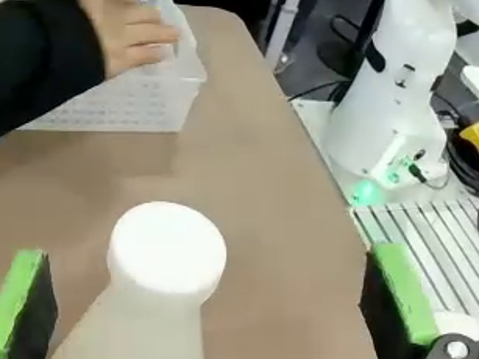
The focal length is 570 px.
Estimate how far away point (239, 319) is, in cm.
41.3
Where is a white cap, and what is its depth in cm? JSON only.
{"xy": [167, 248], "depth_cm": 24.2}
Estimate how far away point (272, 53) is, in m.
2.160
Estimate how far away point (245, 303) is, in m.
0.427
